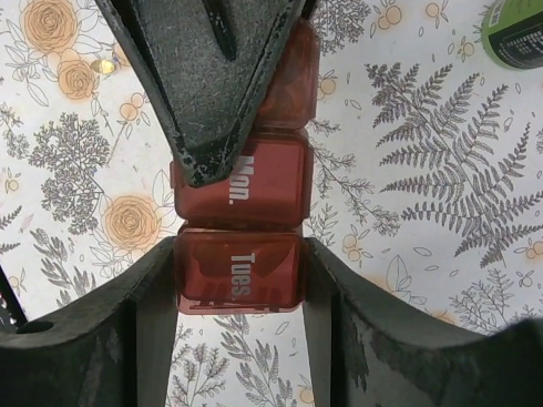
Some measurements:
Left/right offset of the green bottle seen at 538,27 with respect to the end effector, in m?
Roughly 0.150 m to the right.
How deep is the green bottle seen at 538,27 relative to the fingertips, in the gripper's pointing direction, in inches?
Approx. 4.7 in.
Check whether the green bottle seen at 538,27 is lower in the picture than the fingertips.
No.
